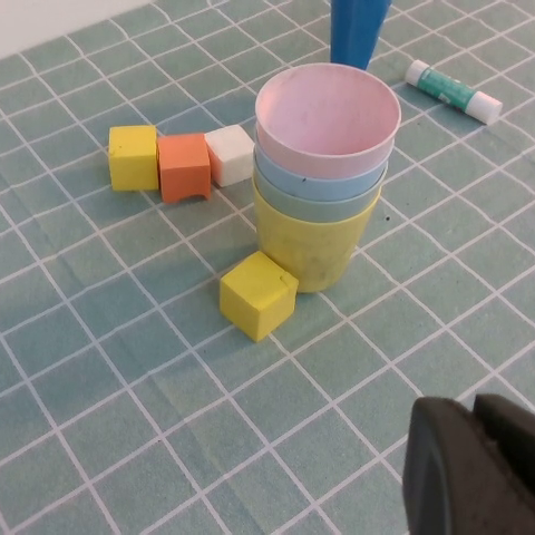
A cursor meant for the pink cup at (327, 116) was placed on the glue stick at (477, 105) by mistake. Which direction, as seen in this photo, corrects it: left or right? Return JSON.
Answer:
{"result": "left"}
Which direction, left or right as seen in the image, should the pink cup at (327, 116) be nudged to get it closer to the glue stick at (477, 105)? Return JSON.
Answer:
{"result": "right"}
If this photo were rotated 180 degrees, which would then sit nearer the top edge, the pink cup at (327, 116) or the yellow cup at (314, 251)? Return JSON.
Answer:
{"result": "the yellow cup"}
